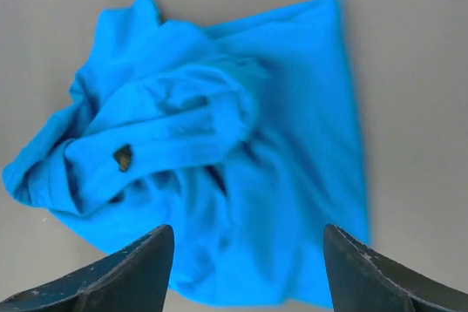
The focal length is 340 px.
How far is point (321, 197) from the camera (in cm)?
23.1
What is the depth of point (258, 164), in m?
0.23
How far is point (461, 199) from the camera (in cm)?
20.8
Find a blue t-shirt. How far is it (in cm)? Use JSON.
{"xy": [213, 149], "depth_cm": 22.2}
